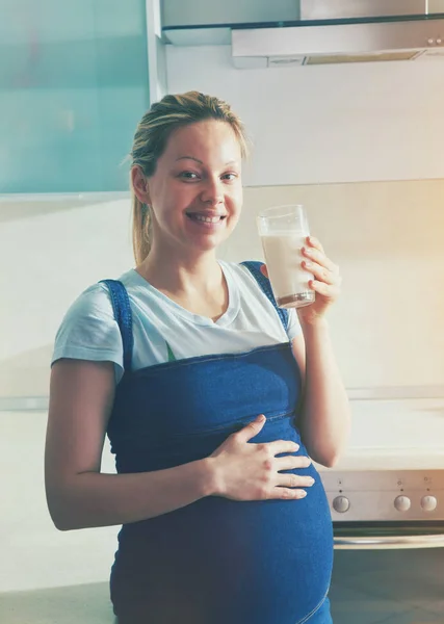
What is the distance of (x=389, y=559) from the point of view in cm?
191

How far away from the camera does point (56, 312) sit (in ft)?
8.43

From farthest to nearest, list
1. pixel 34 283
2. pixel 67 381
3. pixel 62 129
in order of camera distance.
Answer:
pixel 34 283 > pixel 62 129 > pixel 67 381

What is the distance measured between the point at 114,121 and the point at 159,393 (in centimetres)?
118

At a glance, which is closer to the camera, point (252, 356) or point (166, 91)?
point (252, 356)

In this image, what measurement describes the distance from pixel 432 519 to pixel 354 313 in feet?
2.63

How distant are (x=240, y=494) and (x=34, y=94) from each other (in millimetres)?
1391

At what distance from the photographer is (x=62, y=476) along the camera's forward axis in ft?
3.58

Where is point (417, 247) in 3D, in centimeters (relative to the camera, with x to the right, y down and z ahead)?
(59, -20, 248)

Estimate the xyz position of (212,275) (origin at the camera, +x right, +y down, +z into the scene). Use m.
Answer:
(-0.01, -0.06, 1.32)

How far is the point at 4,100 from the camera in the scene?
2.14 m

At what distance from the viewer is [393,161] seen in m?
2.42

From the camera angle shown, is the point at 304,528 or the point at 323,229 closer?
the point at 304,528

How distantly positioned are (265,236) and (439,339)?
1392mm

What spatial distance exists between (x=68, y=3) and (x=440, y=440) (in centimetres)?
143

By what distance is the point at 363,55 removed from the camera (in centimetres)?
210

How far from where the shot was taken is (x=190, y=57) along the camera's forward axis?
2375 mm

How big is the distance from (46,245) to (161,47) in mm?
697

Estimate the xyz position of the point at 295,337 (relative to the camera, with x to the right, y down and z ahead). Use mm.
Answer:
(120, 41, 1343)

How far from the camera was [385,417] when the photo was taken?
7.32 feet

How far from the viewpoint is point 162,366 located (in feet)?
3.78

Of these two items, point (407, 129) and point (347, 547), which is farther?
point (407, 129)

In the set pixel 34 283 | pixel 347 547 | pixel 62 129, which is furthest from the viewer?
pixel 34 283
